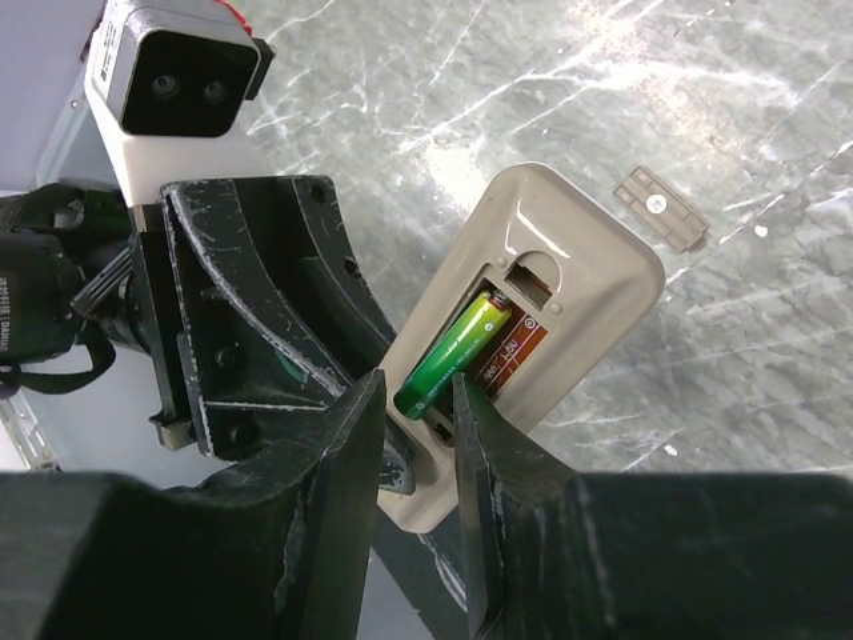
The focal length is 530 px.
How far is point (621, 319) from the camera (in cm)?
12.1
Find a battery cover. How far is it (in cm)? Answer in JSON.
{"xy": [660, 203], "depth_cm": 31.6}
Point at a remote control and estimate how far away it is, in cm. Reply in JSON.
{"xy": [587, 286], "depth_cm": 11.9}
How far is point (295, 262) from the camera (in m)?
0.20
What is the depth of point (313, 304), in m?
0.20
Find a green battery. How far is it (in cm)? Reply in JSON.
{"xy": [453, 350], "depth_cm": 14.3}
